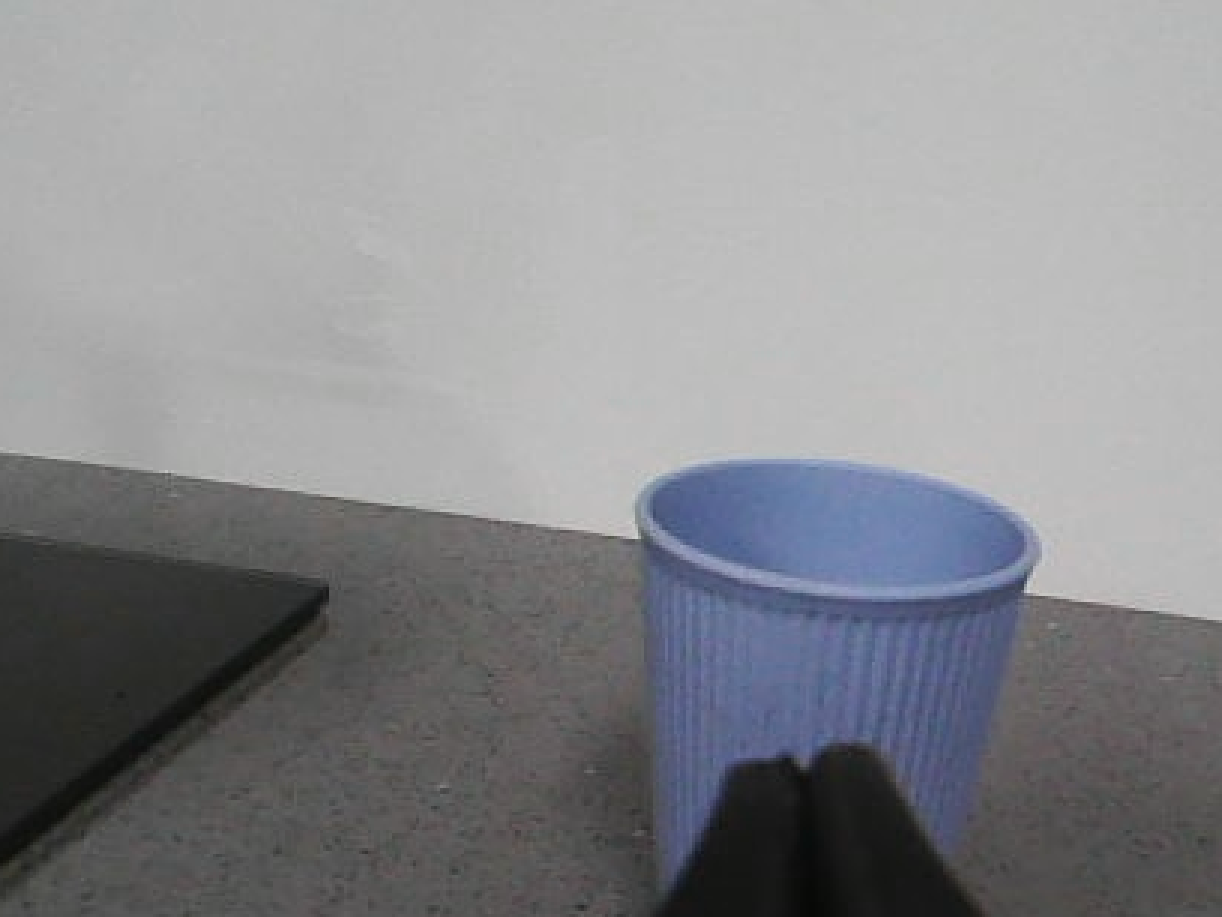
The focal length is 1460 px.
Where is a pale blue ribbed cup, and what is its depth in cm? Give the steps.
Location: (831, 663)
Endpoints: (648, 675), (1009, 654)
Apparent span = sqrt((1009 - 648)^2 + (675 - 654)^2) = 362 px
Physical span: about 7.1 cm
Depth = focal length * physical span / apparent span = 1460 * 7.1 / 362 = 28.6 cm
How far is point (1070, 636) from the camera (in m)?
0.531
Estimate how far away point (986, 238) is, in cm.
54.5
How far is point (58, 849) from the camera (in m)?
0.346
